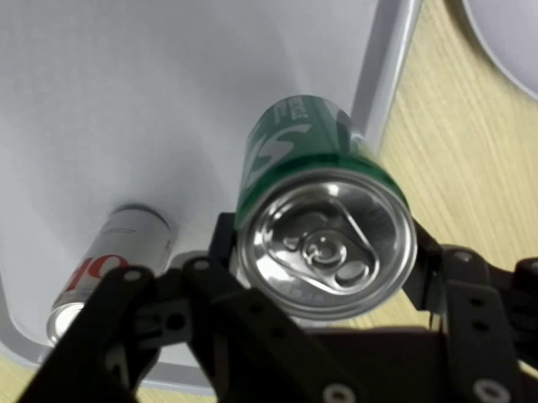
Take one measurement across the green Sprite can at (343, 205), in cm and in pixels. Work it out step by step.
True size ≈ 5.3 cm
Edge pixels: (235, 213), (406, 202)
Size in the image = √((406 − 235)² + (213 − 202)²) = 171 px
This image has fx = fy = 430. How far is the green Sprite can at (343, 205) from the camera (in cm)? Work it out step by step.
Distance from the camera = focal length × true size / size in the image = 430 × 5.3 / 171 = 13.3 cm
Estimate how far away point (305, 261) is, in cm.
13.8
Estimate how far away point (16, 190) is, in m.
0.331
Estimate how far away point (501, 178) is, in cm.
29.5
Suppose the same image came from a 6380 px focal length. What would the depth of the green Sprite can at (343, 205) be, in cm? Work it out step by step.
Distance from the camera = focal length × true size / size in the image = 6380 × 5.3 / 171 = 197.7 cm
